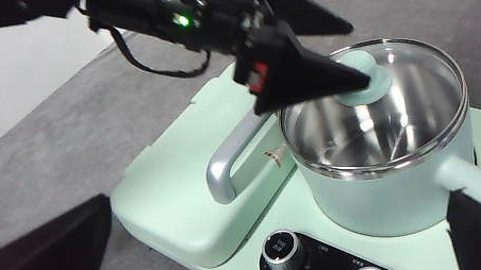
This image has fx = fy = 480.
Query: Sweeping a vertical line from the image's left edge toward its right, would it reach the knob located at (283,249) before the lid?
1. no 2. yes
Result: 2
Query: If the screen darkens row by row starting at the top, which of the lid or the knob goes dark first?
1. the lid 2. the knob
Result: 1
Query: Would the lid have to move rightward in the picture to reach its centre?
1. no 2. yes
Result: 1
